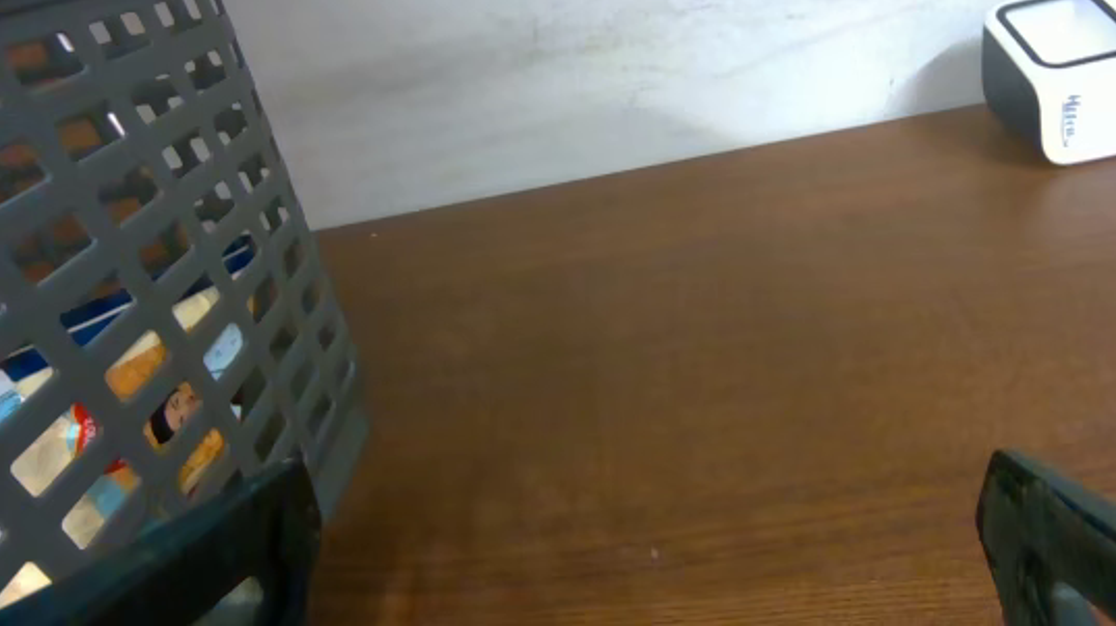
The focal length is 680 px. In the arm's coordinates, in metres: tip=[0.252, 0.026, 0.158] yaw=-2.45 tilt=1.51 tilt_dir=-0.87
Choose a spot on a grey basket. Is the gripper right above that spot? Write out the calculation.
Grey basket: at (137, 171)
Spot straight below the gripper: below the picture
Offset right in the picture ≈ -0.178 m
Offset up in the picture ≈ 0.150 m
Picture right, in the arm's axes = (cos(yaw), sin(yaw)) = (cos(-2.45), sin(-2.45)) = (-0.770, -0.638)
Picture up, in the arm's axes = (-sin(yaw), cos(yaw)) = (0.638, -0.770)
Move = offset right * picture right + offset up * picture up = -0.178 * (-0.770, -0.638) + 0.150 * (0.638, -0.770) = (0.233, -0.002) m
Goal = tip + move = (0.252, 0.026) + (0.233, -0.002) = (0.485, 0.024) m
Length of the move = sqrt(0.233^2 + (-0.002)^2) = 0.233 m
Lined up (within 0.02 m)? 0.233 >= 0.02, so no
